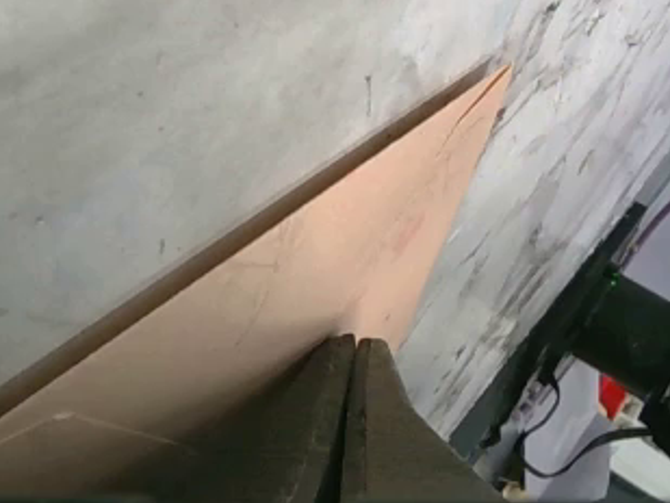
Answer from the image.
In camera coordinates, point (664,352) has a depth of 0.505 metres.
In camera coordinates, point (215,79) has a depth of 0.078 metres.
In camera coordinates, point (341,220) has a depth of 0.119 metres.
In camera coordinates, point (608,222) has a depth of 0.489 metres.
